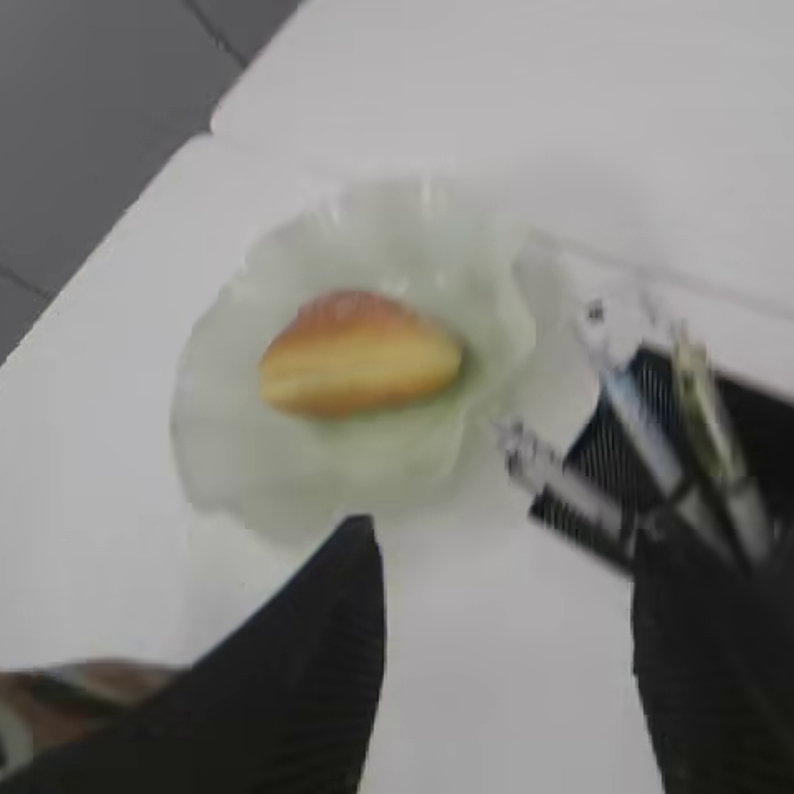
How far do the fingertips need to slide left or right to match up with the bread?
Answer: 0.065 meters to the left.
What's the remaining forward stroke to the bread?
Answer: 0.266 meters.
